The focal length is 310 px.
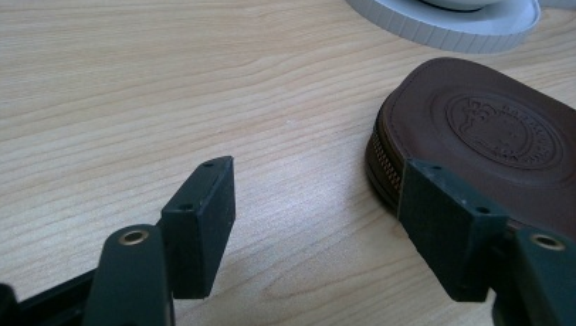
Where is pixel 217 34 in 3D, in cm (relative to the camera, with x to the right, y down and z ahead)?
(-4.7, -8.5, 20.4)

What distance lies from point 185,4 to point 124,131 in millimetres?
123

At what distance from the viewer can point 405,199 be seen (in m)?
0.095

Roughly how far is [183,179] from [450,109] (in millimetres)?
125

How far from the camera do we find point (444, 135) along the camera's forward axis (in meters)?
0.130

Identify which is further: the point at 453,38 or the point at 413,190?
the point at 453,38

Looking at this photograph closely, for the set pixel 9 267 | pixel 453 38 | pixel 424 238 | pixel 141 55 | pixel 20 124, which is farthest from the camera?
pixel 453 38

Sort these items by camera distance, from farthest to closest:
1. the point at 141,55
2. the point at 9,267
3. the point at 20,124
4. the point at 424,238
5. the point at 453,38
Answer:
the point at 453,38, the point at 141,55, the point at 20,124, the point at 9,267, the point at 424,238

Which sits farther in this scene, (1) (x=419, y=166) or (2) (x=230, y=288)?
(2) (x=230, y=288)

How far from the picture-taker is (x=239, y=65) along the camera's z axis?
0.188m

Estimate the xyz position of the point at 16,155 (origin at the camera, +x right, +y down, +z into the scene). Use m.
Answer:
(-0.119, -0.003, 0.134)

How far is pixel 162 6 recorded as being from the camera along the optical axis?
0.217m

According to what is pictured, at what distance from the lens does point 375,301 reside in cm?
11.6

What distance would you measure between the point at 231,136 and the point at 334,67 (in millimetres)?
87

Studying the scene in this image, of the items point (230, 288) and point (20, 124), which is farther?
point (20, 124)

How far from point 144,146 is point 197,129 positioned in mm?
26

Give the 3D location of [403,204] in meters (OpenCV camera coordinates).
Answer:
(0.036, 0.013, 0.095)

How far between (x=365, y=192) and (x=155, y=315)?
11.4 cm

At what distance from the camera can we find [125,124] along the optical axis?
0.496 feet

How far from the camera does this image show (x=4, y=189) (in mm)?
124

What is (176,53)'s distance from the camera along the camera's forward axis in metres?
0.188

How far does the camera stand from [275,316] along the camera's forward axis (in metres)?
0.109

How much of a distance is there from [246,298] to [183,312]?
22 mm
